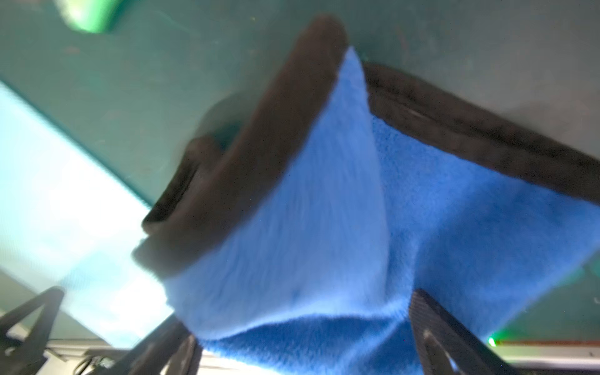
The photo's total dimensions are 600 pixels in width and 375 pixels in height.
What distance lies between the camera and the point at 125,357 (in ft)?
0.201

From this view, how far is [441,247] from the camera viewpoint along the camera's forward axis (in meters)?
0.100

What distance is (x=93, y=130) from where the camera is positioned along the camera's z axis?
0.488ft

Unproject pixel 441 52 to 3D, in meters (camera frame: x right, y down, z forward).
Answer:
(0.056, -0.049, 0.084)

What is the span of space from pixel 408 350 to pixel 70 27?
0.237 m

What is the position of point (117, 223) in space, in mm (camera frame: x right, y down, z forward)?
(-166, 32, 191)

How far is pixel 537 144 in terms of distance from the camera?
85 mm

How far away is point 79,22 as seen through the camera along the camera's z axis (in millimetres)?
105

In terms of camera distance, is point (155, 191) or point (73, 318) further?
point (73, 318)

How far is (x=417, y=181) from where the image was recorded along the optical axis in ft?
0.313

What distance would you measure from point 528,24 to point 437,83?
1.21 inches

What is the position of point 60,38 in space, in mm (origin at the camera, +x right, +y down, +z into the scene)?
(-140, -79, 122)

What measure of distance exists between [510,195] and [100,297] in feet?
1.426

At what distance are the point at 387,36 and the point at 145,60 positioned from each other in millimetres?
125

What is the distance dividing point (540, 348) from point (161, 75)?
0.283 metres

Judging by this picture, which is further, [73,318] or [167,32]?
[73,318]

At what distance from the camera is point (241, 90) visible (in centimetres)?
11.0

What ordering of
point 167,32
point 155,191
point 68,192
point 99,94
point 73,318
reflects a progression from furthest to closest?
point 73,318
point 68,192
point 155,191
point 99,94
point 167,32

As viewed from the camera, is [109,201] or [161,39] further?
[109,201]

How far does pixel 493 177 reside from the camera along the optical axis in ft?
0.295

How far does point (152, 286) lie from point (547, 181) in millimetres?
320

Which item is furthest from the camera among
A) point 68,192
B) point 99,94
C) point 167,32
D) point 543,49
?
point 68,192

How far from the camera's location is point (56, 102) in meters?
0.145
